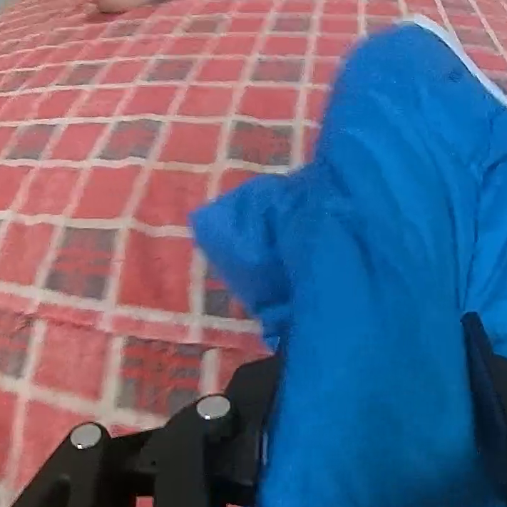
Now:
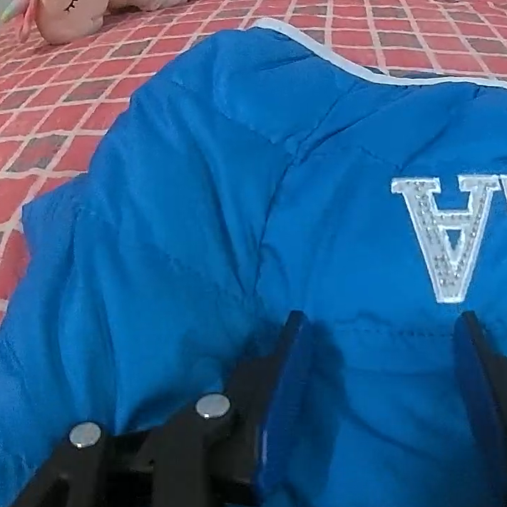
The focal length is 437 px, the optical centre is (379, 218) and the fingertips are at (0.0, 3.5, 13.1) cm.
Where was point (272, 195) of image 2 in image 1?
[475, 217]
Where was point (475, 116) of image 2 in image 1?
out of view
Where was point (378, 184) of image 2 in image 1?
out of view
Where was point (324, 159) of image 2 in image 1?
[505, 185]
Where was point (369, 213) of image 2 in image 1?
out of view
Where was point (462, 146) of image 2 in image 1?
out of view
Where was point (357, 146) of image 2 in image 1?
out of view
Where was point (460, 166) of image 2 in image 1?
out of view
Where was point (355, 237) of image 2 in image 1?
out of view
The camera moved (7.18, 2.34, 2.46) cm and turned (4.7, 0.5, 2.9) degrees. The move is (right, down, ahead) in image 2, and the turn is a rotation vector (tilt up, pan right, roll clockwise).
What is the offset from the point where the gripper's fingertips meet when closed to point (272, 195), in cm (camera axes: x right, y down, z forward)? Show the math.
Match in image 1: (475, 217)
Lens distortion: small
Without the rotation = (475, 217) rotated by (-4.7, -0.5, -2.9) degrees = (472, 248)
Shift in x = 472 − 272 = 200 px
Pixels from centre = 472 − 379 = 93 px
Depth = (focal length × move right − pixels from centre × move ahead) / shift = (437 × 7.18 − 93 × 2.46) / 200 = (3137.66 − 228.78) / 200 = 2908.88 / 200 = 14.5 cm
Right of the camera = (x − centre x) × depth / focal length = (272 − 379) × 14.5 / 437 = -3.6 cm
Down from the camera = (y − centre y) × depth / focal length = (195 − 218) × 14.5 / 437 = -0.8 cm
Offset = (right, down, depth) − fingertips = (-3.6, -0.8, 14.5) − (0.0, 3.5, 13.1) = (-3.6, -4.3, 1.4) cm
Would closing now pinch that exact spot? no
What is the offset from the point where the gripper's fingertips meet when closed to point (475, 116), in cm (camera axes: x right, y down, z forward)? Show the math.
Match in image 1: out of view, so can't triangulate
Estimated depth ≈ 18.9 cm
Right of the camera ≈ 4.3 cm
Down from the camera ≈ -4.6 cm
Offset = (right, down, depth) − fingertips = (4.3, -4.6, 18.9) − (0.0, 3.5, 13.1) = (4.3, -8.1, 5.8) cm
Would closing now pinch that exact spot? no
